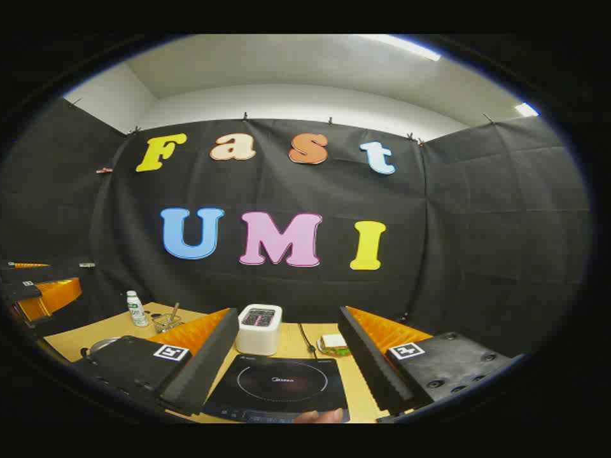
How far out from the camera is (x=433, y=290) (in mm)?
806

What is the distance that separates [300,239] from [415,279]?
689 millimetres

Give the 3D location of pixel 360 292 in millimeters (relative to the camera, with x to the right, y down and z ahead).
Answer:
(272, 338, 855)

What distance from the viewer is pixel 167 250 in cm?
78.3

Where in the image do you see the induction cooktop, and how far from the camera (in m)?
(279, 385), 0.285 m

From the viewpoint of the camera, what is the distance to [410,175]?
91.9 centimetres

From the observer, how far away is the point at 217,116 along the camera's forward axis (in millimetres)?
879

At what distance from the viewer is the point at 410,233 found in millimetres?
896

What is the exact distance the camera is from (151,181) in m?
0.731

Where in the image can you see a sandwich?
(333,344)

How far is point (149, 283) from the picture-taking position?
2.445ft

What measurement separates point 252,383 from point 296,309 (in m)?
0.548

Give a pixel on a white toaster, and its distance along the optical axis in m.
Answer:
(259,328), 0.443 m

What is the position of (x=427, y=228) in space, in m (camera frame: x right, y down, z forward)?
(0.678, -0.019, 0.897)

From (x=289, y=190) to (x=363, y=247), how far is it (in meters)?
0.449

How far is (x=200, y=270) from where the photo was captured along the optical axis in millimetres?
794

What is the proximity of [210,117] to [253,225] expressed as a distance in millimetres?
851
